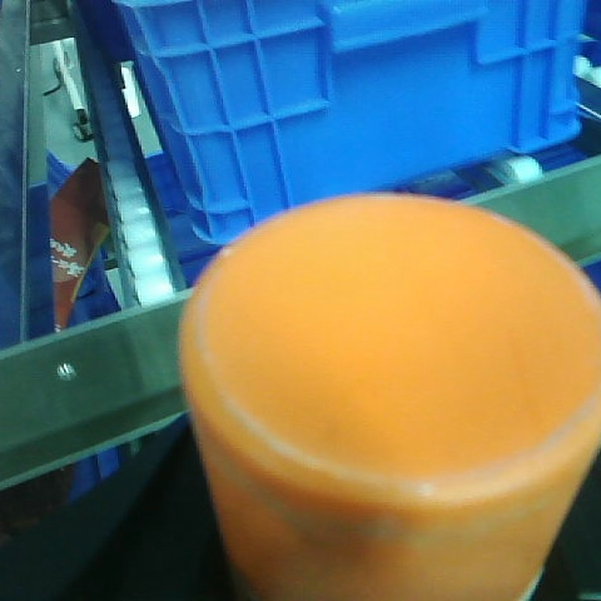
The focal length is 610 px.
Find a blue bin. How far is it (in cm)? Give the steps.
Pixel: (347, 102)
Edge pixels: (159, 122), (579, 122)
Size in pixels = 579 - 159 = 420 px
True size ~ 30.9 cm
Distance = focal length * true size / size in pixels = 610 * 30.9 / 420 = 44.9 cm
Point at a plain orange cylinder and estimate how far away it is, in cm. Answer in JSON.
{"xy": [402, 390], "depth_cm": 6.9}
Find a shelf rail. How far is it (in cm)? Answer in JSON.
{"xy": [84, 363], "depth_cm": 35.7}
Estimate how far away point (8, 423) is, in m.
0.356
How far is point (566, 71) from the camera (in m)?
0.470
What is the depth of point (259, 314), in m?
0.076
